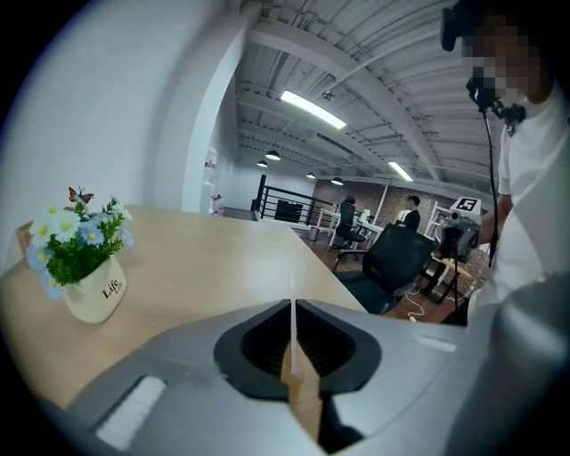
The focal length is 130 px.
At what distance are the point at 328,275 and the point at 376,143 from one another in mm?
3802

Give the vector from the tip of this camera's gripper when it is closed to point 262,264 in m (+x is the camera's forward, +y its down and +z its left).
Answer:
(0.263, 0.042, 0.080)

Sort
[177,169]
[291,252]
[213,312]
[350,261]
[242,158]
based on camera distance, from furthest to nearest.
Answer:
[242,158] > [350,261] > [177,169] > [291,252] > [213,312]

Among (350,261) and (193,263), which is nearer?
(193,263)

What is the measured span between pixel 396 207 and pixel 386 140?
6.857ft

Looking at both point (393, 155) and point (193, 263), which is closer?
point (193, 263)

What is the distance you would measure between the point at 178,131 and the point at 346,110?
9.108 ft

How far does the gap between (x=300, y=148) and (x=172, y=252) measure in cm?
466.5

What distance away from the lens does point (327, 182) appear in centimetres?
534.6

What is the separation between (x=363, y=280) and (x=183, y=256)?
3.880ft

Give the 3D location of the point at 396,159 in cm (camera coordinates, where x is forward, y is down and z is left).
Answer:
(284.6, -195.0, -299.6)

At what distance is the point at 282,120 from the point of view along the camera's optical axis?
297.3 cm

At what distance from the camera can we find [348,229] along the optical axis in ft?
8.017

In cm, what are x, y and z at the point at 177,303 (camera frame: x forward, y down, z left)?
(17.1, 12.1, 18.3)

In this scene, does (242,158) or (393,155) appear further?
(242,158)

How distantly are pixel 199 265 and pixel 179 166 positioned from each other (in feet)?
2.896

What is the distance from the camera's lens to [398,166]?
7.761 feet

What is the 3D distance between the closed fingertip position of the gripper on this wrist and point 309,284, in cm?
24.6

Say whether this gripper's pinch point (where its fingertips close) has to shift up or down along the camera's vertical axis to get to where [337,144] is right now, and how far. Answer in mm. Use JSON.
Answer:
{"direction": "up", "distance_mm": 2361}

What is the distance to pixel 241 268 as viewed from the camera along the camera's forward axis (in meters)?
0.325

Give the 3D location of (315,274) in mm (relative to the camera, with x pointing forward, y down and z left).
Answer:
(388, 132, -84)

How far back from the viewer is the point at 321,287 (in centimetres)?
33.5

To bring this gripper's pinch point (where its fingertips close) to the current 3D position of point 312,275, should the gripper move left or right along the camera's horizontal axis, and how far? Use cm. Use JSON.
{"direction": "right", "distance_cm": 6.4}

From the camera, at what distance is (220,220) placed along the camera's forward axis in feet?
2.098

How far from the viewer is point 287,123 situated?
9.996 feet

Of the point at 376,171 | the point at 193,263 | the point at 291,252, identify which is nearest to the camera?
the point at 193,263

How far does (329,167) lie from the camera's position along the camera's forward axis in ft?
15.643
